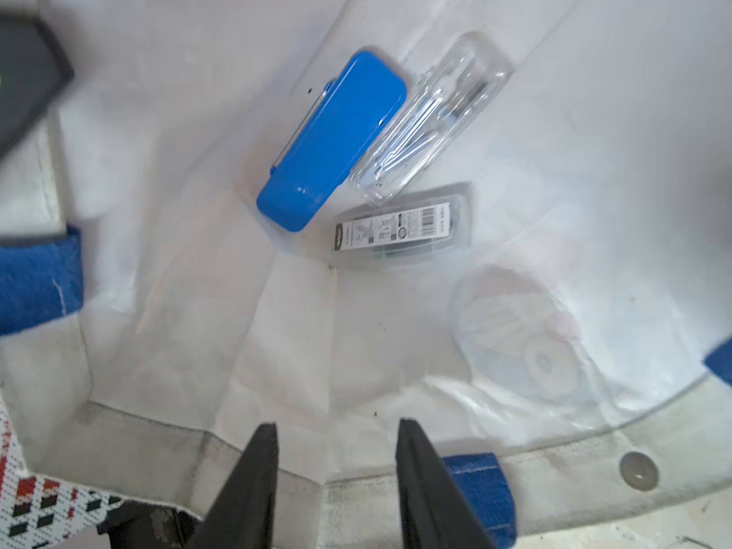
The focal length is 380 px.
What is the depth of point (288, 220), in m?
0.316
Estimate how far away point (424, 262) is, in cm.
28.4
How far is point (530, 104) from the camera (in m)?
0.234
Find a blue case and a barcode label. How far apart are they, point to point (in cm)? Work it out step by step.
Blue case: at (364, 96), depth ≈ 26.5 cm
Barcode label: at (417, 223), depth ≈ 28.3 cm
Difference in the image plane ≈ 9.2 cm
Depth difference = 28.3 − 26.5 = 1.8 cm
Straight-line distance = √(difference in the image plane² + depth difference²) = √(9.2² + 1.8²) = 9.4 cm
